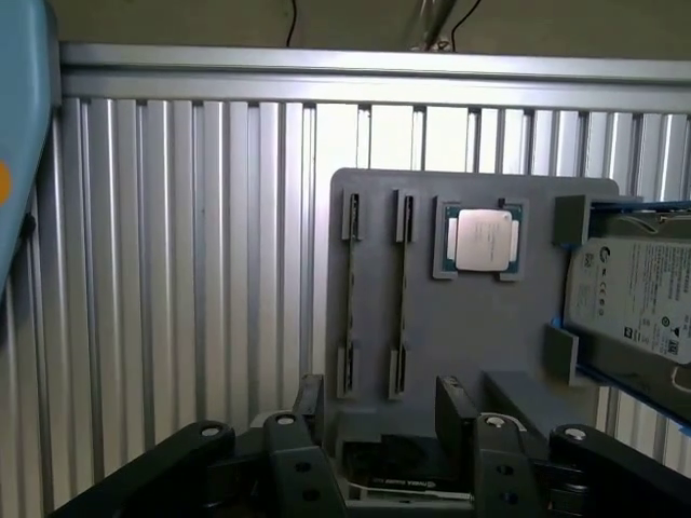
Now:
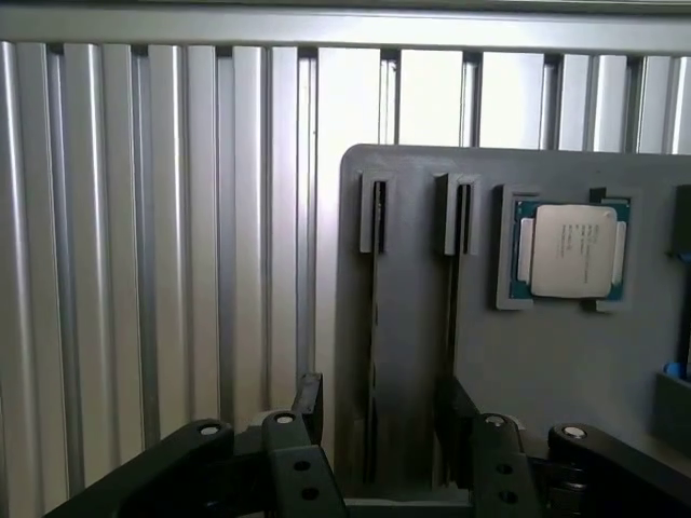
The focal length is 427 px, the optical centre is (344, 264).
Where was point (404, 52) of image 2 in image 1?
[373, 107]
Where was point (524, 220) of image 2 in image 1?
[451, 219]
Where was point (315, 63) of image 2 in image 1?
[314, 113]
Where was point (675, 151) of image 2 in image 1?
[558, 173]
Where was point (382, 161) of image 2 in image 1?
[358, 179]
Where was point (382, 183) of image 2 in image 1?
[356, 195]
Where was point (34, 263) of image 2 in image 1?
[123, 247]
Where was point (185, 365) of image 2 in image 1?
[224, 316]
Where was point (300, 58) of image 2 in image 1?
[304, 110]
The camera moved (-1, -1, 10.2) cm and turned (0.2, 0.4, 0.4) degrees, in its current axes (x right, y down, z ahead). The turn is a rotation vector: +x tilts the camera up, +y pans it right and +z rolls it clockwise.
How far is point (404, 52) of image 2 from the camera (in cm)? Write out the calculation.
Same point in image 1: (373, 107)
Lens distortion: small
With the camera's turn undone = (373, 107) rotated by (-0.2, -0.4, -0.4) degrees = (369, 109)
Parallax in y = 109 - 52 = 57 px
Pixels from centre = 109 - 264 = -155 px
Depth = (focal length * move down - pixels from centre * move ahead) / parallax = (427 * (-1) - (-155) * 10.2) / 57 = (-427 - (-1581)) / 57 = 1154 / 57 = 20.2 cm
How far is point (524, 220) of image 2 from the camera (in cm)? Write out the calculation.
Same point in image 1: (451, 219)
Lens distortion: small
With the camera's turn undone = (451, 219) rotated by (-0.2, -0.4, -0.4) degrees = (447, 220)
Parallax in x = 447 - 524 = -77 px
Pixels from centre = 447 - 344 = 103 px
Depth = (focal length * move right - pixels from centre * move ahead) / parallax = (427 * (-1) - 103 * 10.2) / (-77) = (-427 - 1050.6) / (-77) = -1477.6 / (-77) = 19.2 cm
